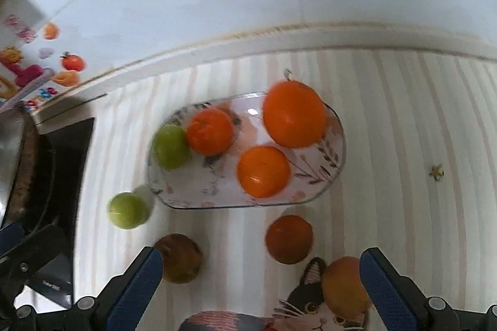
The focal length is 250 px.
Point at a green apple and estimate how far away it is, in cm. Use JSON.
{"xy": [170, 147], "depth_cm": 32.2}
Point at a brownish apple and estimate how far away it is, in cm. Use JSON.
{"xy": [180, 259], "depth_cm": 28.0}
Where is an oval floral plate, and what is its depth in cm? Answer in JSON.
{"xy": [314, 183], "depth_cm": 30.3}
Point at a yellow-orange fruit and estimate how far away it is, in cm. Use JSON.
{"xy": [346, 285], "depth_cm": 23.4}
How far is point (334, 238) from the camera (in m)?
0.30
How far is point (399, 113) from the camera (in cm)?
32.1
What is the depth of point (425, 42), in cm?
32.4
